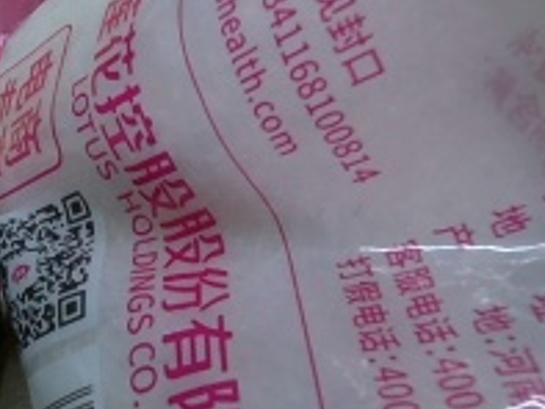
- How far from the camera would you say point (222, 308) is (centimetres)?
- about 6.2 centimetres
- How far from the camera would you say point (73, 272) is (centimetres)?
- about 7.1 centimetres
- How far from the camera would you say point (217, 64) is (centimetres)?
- about 6.7 centimetres
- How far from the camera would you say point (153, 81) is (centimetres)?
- about 6.8 centimetres
